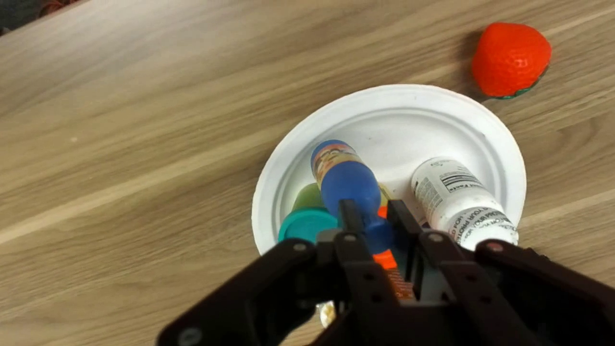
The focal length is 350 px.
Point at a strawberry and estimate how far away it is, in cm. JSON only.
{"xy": [511, 59], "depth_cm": 21.1}
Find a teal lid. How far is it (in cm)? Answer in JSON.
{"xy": [308, 221], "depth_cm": 24.2}
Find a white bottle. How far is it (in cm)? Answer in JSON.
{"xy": [464, 212], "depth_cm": 22.1}
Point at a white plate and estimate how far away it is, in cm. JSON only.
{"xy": [406, 124], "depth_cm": 26.7}
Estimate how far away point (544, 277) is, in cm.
10.4
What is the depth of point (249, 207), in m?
0.296
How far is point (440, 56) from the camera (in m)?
0.248
